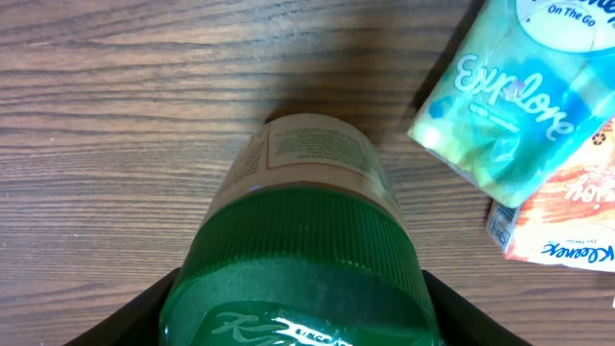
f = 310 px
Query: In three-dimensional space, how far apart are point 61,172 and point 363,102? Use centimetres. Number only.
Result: 17.7
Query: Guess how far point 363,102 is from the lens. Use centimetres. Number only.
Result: 14.5
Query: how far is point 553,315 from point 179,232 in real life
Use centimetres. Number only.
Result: 24.8
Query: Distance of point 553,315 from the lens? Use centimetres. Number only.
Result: 20.1
